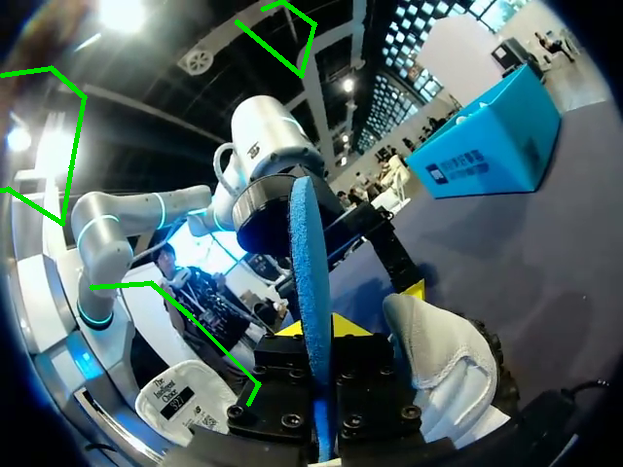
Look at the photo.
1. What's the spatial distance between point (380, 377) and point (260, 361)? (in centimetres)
4.9 cm
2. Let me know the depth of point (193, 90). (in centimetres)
285.4 cm
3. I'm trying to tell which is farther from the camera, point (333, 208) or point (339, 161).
Point (339, 161)
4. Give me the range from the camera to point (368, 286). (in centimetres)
43.4 cm
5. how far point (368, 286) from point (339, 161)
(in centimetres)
728.5 cm
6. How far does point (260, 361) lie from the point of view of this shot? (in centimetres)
7.3 cm
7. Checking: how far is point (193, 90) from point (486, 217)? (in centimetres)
516.0 cm
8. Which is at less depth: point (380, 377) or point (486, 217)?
Point (380, 377)
